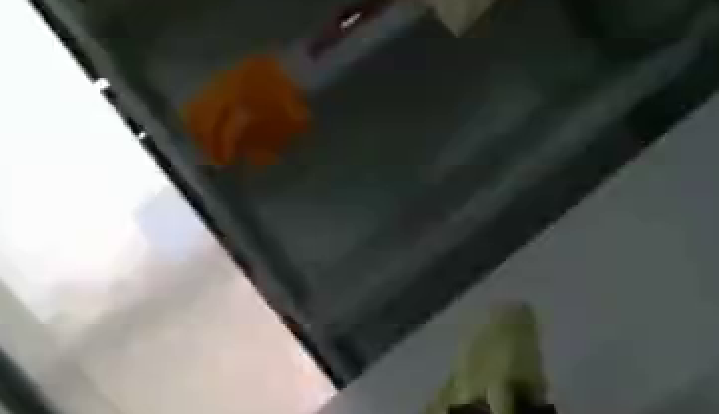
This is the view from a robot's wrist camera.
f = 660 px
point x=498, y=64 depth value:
5.1ft
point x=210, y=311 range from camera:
5.6ft
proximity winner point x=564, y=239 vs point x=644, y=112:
Point x=564, y=239
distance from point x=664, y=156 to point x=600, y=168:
3.3ft
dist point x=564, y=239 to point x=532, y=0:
3.7ft
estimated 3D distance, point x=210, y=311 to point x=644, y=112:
3.9ft
